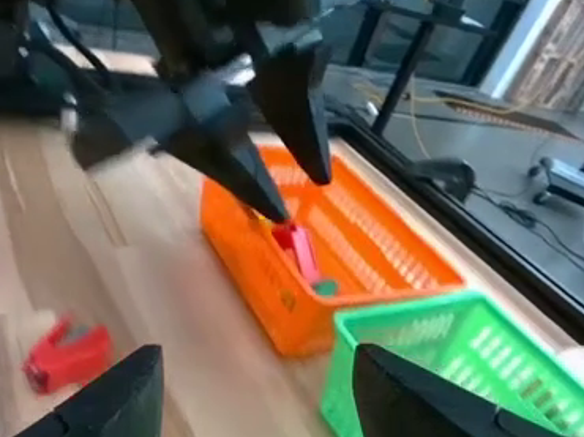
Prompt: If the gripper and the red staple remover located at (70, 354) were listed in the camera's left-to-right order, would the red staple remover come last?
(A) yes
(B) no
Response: (B)

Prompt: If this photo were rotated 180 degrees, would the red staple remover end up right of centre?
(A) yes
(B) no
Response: (A)

